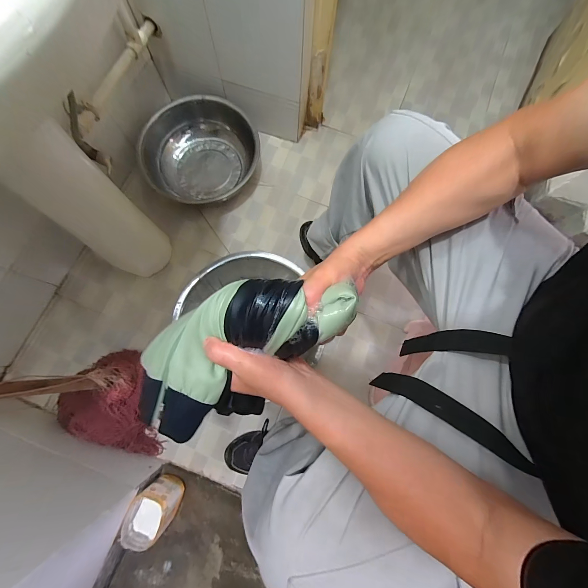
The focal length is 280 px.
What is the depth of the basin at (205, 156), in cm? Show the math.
Edges: (135, 149), (260, 149)
Physical size: about 39.6 cm
Size in the image = 260 - 135 = 125 px
Distance = focal length * physical size / size in the image = 280 * 39.6 / 125 = 88.7 cm
